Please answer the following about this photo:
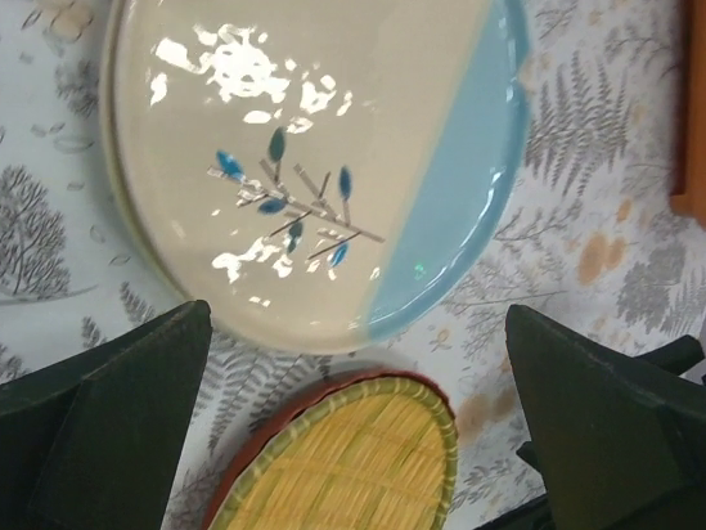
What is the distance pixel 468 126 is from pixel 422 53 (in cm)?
4.8

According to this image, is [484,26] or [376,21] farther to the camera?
[484,26]

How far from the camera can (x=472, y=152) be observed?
0.847 feet

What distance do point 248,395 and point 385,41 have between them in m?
0.169

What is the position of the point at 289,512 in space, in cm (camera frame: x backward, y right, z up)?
(-25.8, -3.2, -12.6)

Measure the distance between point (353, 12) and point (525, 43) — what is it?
10.4cm

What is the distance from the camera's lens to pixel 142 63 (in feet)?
0.508

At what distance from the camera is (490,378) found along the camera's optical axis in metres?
0.367

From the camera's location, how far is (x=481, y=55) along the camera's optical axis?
0.243 metres

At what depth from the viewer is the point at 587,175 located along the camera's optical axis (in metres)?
0.373

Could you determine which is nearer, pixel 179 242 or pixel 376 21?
pixel 179 242

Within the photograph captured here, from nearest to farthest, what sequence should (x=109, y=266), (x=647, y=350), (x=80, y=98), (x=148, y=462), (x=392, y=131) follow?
1. (x=148, y=462)
2. (x=80, y=98)
3. (x=109, y=266)
4. (x=392, y=131)
5. (x=647, y=350)

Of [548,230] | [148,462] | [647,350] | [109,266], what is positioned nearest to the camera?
[148,462]

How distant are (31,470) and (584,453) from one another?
95mm

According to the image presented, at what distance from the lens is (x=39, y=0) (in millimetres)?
150

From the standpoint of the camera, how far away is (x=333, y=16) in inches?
7.52

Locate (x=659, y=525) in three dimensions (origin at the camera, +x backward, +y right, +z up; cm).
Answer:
(-7.4, 4.5, -3.9)

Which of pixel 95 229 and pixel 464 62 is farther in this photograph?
pixel 464 62

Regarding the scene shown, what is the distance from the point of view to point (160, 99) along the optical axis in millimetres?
162

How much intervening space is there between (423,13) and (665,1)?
0.280 m

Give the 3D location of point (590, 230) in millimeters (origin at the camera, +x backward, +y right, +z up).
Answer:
(-401, 192, 28)

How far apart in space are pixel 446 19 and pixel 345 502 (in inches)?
10.13

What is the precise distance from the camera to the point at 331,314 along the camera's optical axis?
234mm
